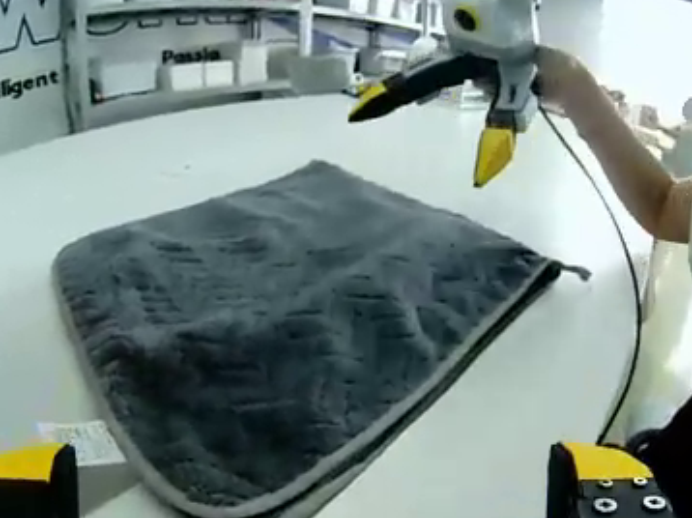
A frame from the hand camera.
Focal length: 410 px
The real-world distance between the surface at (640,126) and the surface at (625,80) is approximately 2.5 metres.
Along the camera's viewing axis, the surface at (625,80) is 4.5 metres out.
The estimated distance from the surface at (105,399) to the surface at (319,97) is 1.4 metres.
